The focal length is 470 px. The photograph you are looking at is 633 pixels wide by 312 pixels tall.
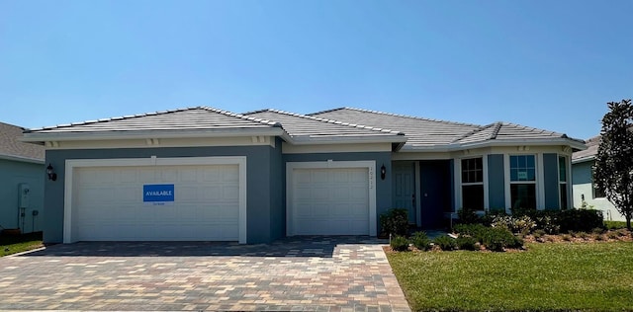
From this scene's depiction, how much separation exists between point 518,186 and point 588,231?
2.18 m

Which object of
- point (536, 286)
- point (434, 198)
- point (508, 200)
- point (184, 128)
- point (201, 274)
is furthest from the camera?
point (434, 198)

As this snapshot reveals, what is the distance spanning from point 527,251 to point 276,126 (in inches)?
244

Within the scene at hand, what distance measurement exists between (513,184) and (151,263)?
33.8ft

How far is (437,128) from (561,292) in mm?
11444

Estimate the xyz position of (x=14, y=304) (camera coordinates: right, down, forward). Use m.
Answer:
(-3.93, 1.93, 6.06)

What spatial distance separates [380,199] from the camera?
1301 centimetres

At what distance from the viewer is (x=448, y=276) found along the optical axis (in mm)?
7250

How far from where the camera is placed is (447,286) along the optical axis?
6.59 m

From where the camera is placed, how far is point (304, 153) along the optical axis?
1341cm

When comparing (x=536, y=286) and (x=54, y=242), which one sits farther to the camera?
(x=54, y=242)

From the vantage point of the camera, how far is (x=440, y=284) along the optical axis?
671cm

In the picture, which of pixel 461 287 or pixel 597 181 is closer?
pixel 461 287

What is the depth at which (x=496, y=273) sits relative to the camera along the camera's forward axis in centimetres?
747

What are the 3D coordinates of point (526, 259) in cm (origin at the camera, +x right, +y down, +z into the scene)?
(393, 193, 872)

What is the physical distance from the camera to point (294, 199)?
1347cm

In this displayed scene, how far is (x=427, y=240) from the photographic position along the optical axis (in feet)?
34.2

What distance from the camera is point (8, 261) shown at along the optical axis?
32.0 ft

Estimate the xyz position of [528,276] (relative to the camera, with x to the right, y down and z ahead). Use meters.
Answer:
(3.26, 1.86, 7.16)

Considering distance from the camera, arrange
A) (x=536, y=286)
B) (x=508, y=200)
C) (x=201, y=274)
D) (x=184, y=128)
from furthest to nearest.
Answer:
(x=508, y=200) > (x=184, y=128) > (x=201, y=274) > (x=536, y=286)

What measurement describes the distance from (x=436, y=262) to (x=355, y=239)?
155 inches

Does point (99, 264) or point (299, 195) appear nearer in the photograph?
point (99, 264)

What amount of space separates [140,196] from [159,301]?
674cm
